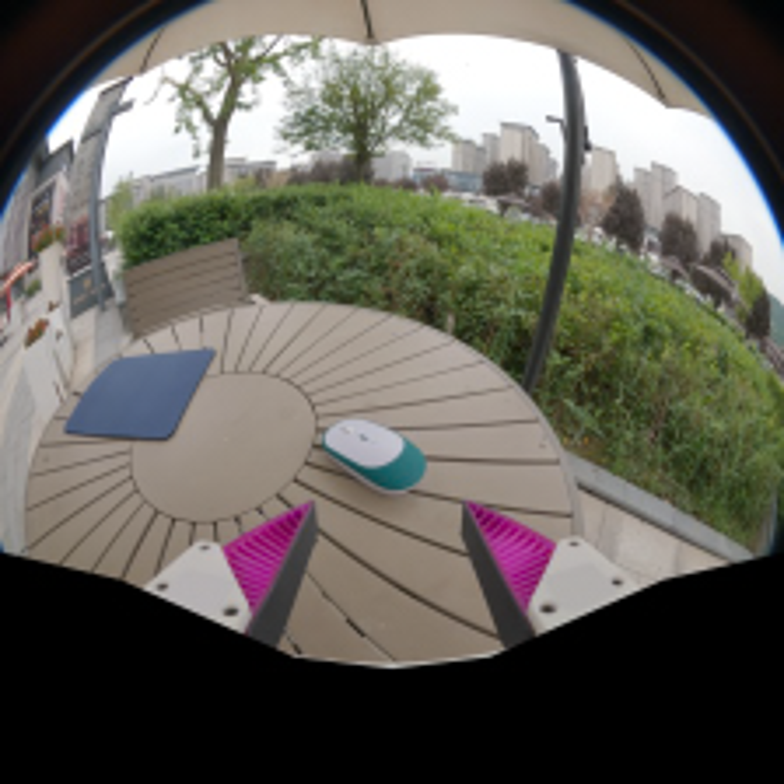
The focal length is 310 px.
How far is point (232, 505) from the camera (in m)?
0.232
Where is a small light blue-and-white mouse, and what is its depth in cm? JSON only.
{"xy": [376, 456], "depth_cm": 26.2}
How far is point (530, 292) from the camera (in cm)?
134.3
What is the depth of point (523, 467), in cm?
29.4
